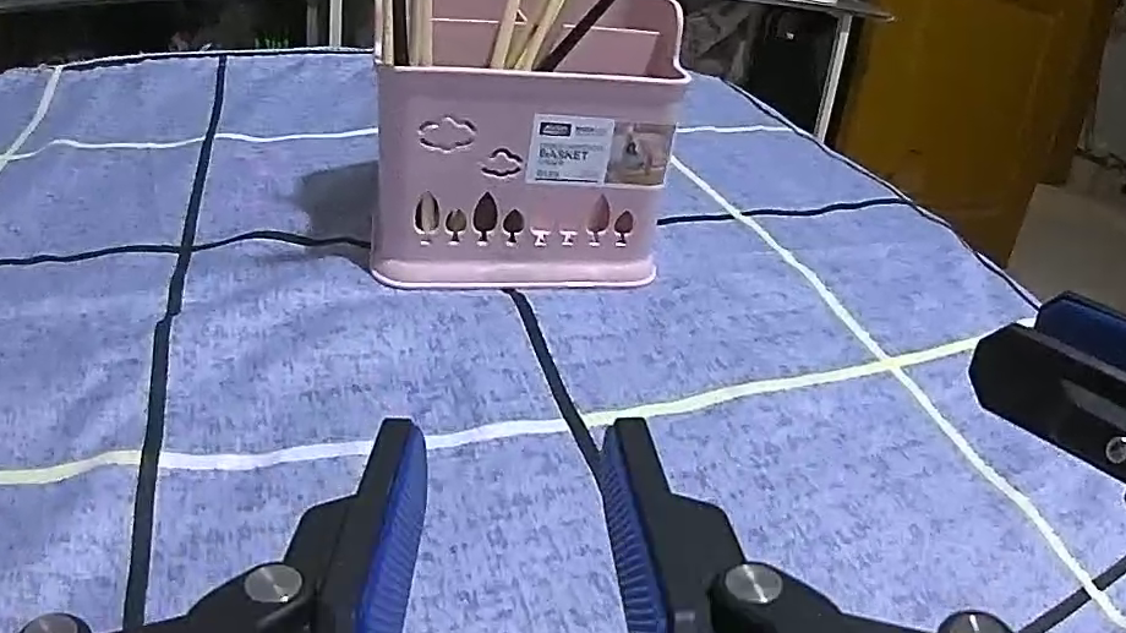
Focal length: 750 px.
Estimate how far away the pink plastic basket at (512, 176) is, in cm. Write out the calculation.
Real span ≈ 13.7 cm
Opposite edges: (379, 127), (672, 137)
Span in pixels = √((672 - 379)² + (137 - 127)²) = 293 px
Distance from the camera = focal length · real span / span in pixels = 750 · 13.7 / 293 = 35.1 cm
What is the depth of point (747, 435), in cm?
29.0
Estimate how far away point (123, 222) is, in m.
0.383
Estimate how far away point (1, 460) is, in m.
0.223
